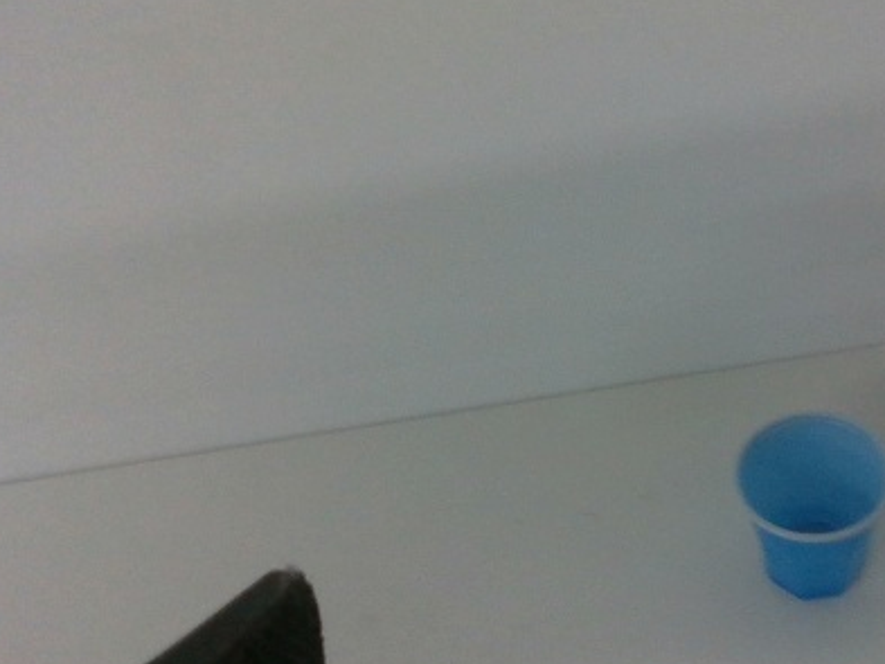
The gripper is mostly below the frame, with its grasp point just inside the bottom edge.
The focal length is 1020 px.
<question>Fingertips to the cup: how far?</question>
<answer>39.1 cm</answer>
